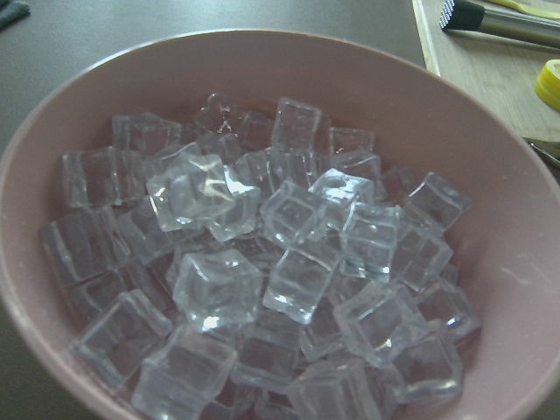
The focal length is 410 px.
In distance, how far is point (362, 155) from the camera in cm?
23.4

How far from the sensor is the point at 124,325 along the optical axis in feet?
0.508

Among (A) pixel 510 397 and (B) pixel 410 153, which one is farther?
(B) pixel 410 153

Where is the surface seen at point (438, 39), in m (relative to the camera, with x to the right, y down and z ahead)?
(0.163, -0.177, 0.417)

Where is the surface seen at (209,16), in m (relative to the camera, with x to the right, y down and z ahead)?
(-0.074, -0.205, 0.426)

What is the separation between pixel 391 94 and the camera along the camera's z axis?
0.237m

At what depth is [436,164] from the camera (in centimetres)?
23.0

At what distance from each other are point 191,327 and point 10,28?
0.362 metres

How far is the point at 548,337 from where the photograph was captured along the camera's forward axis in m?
0.139

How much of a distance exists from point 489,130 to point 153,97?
0.171 metres

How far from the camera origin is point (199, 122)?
0.770ft

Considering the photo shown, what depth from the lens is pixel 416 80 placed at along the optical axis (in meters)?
0.226

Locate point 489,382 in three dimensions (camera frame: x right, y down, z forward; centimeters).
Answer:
(7.6, 6.2, 14.7)

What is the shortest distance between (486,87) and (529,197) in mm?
227

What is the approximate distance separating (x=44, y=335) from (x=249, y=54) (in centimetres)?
17.6

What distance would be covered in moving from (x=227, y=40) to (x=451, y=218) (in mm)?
152

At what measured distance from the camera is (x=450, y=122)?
21.9 centimetres

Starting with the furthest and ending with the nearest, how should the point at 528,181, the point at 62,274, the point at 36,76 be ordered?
the point at 36,76, the point at 528,181, the point at 62,274

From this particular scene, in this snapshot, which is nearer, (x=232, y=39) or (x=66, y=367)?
(x=66, y=367)

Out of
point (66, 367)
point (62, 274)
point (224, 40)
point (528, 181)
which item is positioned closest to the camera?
point (66, 367)

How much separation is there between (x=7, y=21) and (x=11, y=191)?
1.036ft

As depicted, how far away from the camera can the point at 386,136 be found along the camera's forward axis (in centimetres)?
24.8
